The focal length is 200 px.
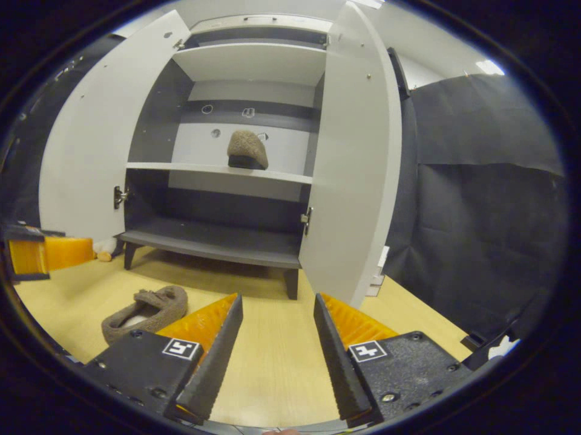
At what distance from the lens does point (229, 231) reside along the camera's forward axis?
1.730 feet

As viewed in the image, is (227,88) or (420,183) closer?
(227,88)

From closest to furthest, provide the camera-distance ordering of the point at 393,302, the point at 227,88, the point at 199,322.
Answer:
1. the point at 199,322
2. the point at 393,302
3. the point at 227,88

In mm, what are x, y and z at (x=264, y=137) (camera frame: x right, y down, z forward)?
(-85, -316, 615)

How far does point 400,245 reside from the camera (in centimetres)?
103.6

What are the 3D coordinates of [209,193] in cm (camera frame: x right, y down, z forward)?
(-27.9, -9.5, 62.2)

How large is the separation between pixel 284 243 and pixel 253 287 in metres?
0.150

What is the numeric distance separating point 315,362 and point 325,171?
14.16 inches

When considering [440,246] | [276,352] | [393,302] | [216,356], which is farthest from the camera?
[440,246]

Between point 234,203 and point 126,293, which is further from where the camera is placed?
point 234,203

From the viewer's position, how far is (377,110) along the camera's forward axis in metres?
0.145

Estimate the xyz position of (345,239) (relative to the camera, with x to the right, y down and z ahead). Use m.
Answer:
(0.060, 0.027, 0.202)

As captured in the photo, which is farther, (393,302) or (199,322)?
(393,302)

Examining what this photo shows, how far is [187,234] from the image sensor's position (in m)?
0.445

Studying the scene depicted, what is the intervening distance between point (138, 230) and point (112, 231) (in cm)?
8.4

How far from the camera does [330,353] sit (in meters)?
0.073

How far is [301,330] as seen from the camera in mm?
311

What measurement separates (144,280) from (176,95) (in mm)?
676

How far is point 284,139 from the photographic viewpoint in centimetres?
62.2

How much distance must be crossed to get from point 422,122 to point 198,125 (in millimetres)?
1249

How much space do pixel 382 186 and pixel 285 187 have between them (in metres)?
0.509

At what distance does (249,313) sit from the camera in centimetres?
34.3

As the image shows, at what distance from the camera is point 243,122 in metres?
0.598
